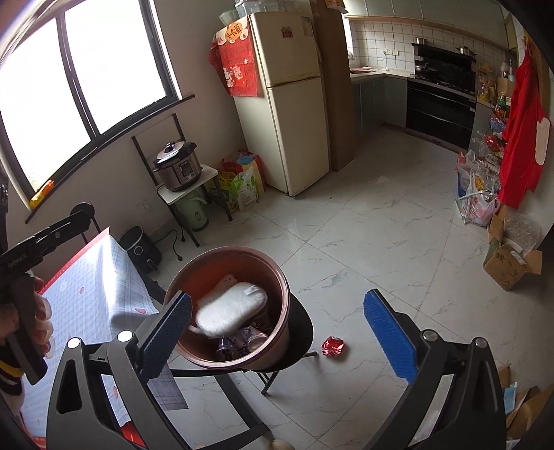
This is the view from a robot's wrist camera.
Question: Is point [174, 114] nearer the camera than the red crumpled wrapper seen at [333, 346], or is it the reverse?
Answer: The red crumpled wrapper seen at [333, 346] sits closer.

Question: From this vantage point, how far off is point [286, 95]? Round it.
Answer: Close to 113 centimetres.

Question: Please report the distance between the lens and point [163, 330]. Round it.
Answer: Roughly 8 centimetres.

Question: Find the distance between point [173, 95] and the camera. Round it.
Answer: It's about 128 centimetres away.

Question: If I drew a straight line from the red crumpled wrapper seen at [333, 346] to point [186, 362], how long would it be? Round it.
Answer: Roughly 76 centimetres.

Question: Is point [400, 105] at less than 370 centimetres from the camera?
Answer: yes

